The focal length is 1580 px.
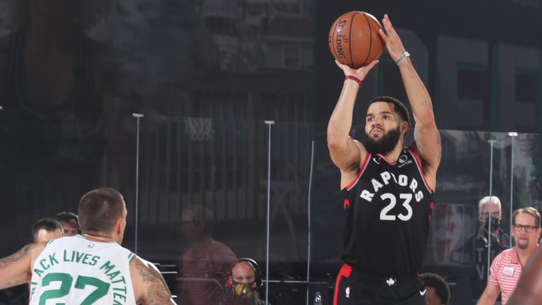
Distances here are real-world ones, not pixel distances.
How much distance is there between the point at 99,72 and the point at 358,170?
20.2ft

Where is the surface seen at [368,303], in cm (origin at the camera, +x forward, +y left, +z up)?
(804, -50, -77)

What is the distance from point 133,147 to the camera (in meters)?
13.7

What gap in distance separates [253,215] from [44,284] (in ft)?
26.2

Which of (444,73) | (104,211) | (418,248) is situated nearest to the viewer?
(104,211)

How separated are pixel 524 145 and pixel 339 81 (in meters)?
1.85

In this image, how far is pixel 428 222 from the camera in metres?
8.35

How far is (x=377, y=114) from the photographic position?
8398mm

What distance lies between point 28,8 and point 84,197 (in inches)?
301

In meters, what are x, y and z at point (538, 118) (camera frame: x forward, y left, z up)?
(16.28, -2.76, 0.35)

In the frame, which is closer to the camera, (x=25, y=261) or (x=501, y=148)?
(x=25, y=261)

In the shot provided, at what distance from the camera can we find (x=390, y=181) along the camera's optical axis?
8187mm

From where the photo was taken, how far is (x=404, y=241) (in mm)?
8055

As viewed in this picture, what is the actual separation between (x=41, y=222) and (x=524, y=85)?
6772 millimetres

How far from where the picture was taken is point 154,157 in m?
13.7

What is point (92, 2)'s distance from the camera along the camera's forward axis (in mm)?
14203

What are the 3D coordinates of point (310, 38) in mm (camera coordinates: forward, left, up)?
(15047, -379, 1084)

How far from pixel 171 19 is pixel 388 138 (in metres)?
6.44

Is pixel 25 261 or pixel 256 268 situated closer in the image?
pixel 25 261

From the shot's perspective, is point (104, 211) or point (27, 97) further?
point (27, 97)

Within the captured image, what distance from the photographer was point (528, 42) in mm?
16422

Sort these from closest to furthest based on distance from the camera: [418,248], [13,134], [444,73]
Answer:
1. [418,248]
2. [13,134]
3. [444,73]

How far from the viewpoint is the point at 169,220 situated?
45.1ft
